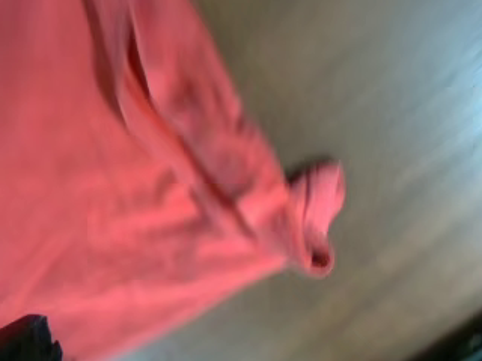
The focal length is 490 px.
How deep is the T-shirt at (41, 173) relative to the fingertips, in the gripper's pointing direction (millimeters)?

182 millimeters

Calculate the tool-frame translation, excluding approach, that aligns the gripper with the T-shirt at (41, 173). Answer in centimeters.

left 13.7 centimeters and down 5.2 centimeters

